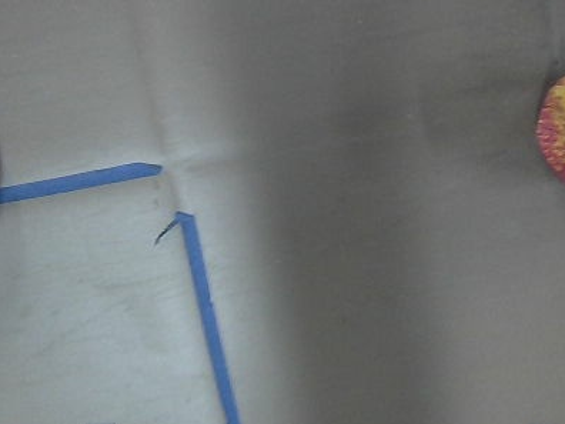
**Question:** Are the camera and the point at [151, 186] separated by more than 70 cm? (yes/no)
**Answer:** no

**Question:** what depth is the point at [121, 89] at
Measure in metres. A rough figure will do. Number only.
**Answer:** 0.39

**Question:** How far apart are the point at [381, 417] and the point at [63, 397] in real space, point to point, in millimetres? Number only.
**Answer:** 208

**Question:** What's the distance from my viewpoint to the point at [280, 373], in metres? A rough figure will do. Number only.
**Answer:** 0.43

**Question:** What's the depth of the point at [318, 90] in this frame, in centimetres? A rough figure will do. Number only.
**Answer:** 39

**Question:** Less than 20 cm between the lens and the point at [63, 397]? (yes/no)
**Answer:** no

